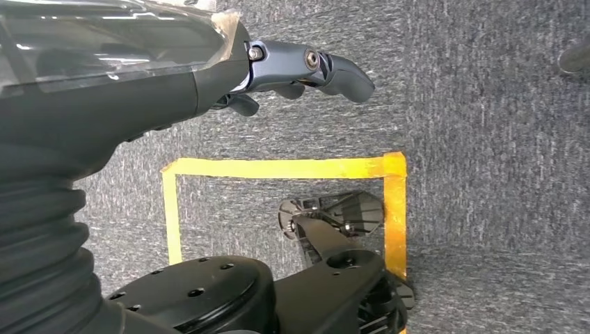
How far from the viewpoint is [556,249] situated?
528mm

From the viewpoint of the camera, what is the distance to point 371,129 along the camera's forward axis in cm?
59.7

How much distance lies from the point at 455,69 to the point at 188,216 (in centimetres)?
64.1

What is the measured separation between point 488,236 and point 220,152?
22.31 inches

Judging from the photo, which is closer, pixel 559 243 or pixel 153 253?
pixel 559 243

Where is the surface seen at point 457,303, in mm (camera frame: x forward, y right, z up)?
(572, 312, -257)

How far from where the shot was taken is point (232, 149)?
0.670 metres

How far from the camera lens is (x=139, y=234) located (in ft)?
2.421

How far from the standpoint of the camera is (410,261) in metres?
0.589

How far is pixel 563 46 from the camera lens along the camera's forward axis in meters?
0.512

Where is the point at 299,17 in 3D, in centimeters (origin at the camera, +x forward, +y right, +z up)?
(62.1, 0.8, 31.7)

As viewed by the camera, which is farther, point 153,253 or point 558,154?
point 153,253

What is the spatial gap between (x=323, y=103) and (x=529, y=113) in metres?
0.374

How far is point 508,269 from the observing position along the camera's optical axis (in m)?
0.549

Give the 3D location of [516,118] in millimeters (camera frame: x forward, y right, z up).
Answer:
(534, 398, 92)

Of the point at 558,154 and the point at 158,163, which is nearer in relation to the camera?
the point at 558,154

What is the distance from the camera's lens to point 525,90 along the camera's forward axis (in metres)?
0.529

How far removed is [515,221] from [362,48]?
435 millimetres

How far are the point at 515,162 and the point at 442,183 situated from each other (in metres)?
0.128

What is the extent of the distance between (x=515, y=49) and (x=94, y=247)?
1036 millimetres

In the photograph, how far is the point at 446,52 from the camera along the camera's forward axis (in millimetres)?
557
